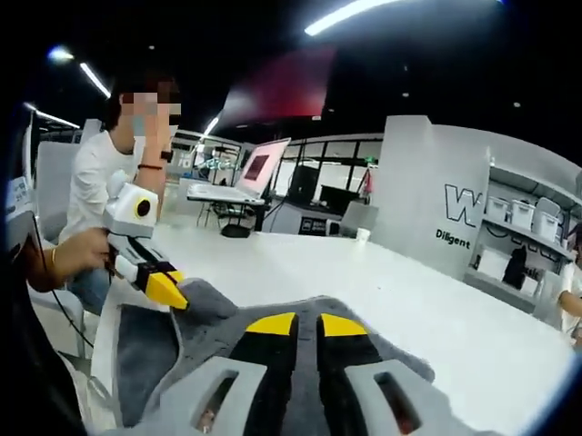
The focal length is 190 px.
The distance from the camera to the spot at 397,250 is two hundred forty-one centimetres.
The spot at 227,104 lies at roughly seventy-eight centimetres from the camera.
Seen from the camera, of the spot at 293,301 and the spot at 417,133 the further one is the spot at 417,133.
